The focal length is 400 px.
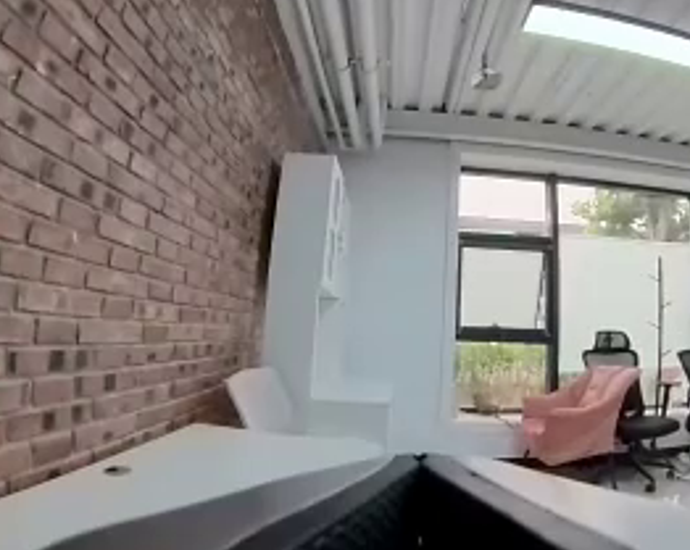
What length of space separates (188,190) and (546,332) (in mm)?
3096

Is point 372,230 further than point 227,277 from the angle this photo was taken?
Yes

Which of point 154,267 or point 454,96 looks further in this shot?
point 454,96

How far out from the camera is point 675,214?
317.0 cm

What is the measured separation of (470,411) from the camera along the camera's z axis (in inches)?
124.59

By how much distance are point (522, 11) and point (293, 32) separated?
4.390 feet

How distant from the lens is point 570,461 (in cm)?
260.9

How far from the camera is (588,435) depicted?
222.6 centimetres

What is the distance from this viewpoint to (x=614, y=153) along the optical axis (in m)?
2.97

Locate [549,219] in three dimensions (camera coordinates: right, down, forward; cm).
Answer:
(186.2, -51.4, 331.4)

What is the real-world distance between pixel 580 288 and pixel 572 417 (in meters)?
1.41

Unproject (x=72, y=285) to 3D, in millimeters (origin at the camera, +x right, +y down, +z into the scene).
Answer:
(-570, 24, 777)

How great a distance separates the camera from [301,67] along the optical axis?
222.7cm

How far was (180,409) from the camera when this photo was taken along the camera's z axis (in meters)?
1.24

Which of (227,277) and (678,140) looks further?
(678,140)

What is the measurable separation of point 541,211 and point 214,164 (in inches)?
118.93

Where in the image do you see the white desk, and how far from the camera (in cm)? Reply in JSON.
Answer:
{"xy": [101, 490], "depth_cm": 68.6}

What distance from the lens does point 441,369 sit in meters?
3.00
